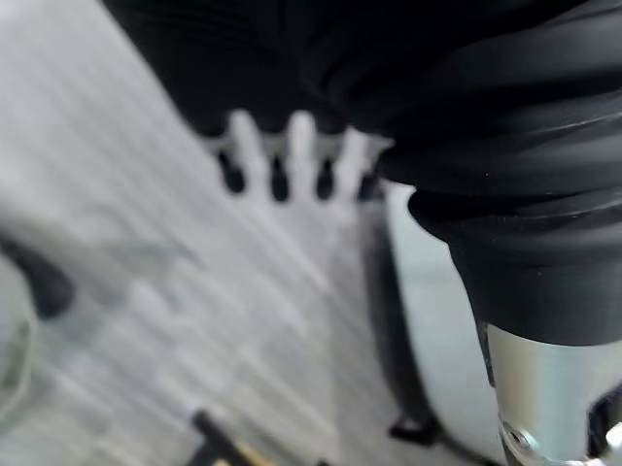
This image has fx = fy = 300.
What's the depth to point 158,151, in centimeters? -> 54.9
nearer the camera? point 382,106 or point 82,364 -> point 382,106
Point 86,162: more than 70 centimetres from the lens or not? Write 1 for yes and 0 for no. -> 0
